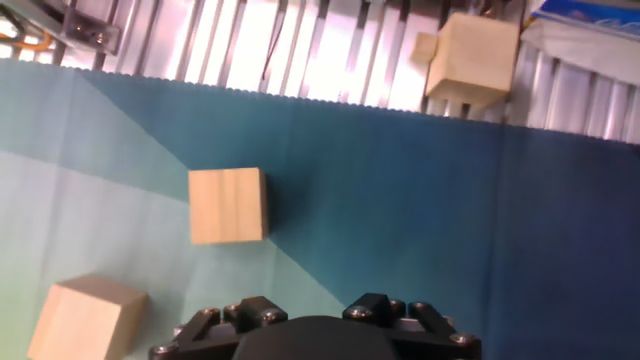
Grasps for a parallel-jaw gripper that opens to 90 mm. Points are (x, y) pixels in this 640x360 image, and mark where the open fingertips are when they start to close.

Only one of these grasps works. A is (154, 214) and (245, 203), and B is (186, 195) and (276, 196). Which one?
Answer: B

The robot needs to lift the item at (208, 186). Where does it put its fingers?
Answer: [[186, 208], [276, 203]]

